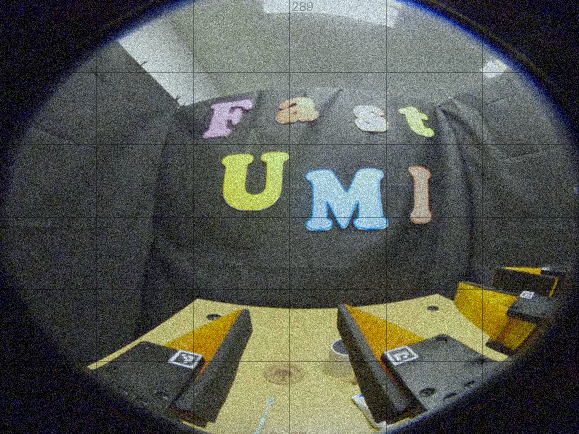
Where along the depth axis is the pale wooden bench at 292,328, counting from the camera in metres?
0.587 m
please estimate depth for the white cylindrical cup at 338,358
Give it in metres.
0.284 m
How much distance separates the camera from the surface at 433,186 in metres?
0.876 m
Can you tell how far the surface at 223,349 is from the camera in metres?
0.079 m
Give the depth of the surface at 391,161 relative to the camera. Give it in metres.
0.937 m
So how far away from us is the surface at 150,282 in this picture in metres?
0.881 m
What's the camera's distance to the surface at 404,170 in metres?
0.917 m
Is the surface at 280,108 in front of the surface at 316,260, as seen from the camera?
Nope
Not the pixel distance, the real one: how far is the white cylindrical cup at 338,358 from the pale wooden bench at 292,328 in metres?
0.339 m
